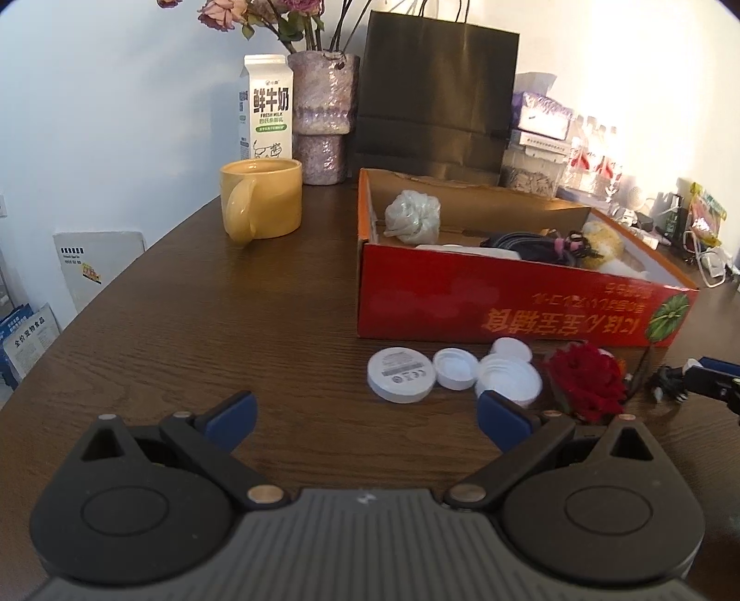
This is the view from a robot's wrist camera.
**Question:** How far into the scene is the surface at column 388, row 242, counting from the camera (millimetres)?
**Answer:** 379 mm

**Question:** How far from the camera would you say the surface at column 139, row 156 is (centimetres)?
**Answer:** 64.0 cm

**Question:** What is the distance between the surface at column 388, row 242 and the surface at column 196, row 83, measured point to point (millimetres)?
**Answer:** 587 mm

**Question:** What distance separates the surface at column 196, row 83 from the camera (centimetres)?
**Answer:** 55.4 cm

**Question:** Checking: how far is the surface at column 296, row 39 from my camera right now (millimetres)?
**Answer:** 423 mm

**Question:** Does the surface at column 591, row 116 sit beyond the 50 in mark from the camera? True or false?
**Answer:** false

